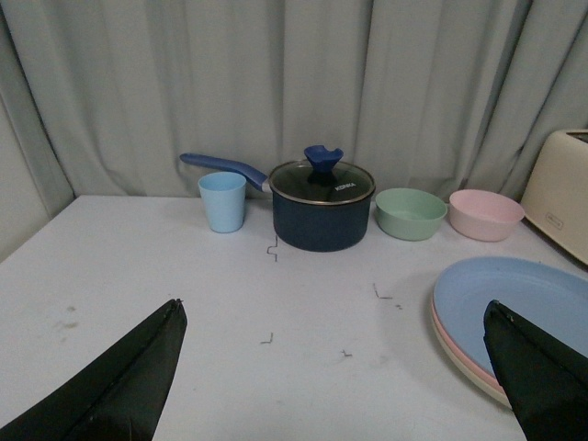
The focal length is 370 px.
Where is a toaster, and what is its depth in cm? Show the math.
Location: (554, 201)
Edges: (554, 132), (554, 241)
Apparent span = 241 - 132 = 109 px
Real span ~ 18.0 cm
Distance from the camera = focal length * real span / apparent span = 370 * 18.0 / 109 = 61.1 cm
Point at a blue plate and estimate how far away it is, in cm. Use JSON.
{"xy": [542, 293], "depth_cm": 47.4}
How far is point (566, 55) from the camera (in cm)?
55.6
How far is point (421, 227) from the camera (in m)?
0.592
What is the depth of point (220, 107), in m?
0.600
